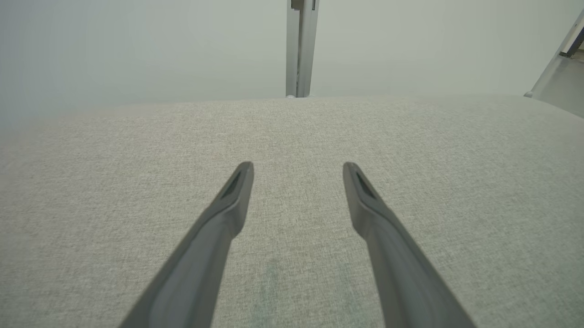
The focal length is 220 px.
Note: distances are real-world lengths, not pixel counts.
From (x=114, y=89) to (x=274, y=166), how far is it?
579mm

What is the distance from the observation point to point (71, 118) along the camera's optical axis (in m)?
0.297

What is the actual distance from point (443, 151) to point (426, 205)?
9.7 cm

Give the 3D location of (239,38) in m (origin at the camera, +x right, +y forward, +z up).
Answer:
(-0.134, 0.543, 0.293)

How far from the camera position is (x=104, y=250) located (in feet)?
0.492

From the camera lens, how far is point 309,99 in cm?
36.5

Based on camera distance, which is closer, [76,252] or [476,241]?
[76,252]

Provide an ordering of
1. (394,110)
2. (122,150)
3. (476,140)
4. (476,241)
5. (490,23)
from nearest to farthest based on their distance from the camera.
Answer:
(476,241)
(122,150)
(476,140)
(394,110)
(490,23)

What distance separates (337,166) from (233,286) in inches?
5.58

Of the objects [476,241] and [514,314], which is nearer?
[514,314]

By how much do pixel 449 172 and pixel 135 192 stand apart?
0.992 ft

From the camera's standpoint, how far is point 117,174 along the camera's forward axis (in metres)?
0.205

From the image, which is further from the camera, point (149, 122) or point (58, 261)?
point (149, 122)

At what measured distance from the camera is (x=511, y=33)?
66.9 centimetres

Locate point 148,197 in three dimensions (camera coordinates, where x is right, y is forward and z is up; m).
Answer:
(-0.124, 0.187, -0.035)

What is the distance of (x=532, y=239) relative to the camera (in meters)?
0.171

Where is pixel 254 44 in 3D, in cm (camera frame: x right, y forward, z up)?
(-9.9, 55.9, 28.4)

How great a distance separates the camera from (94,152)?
23.1cm

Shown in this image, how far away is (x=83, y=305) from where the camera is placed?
0.124 m

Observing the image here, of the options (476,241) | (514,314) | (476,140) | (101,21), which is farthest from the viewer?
(101,21)

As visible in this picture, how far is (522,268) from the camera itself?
0.154m

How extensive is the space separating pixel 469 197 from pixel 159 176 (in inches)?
11.45

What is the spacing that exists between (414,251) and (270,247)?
4.54 inches
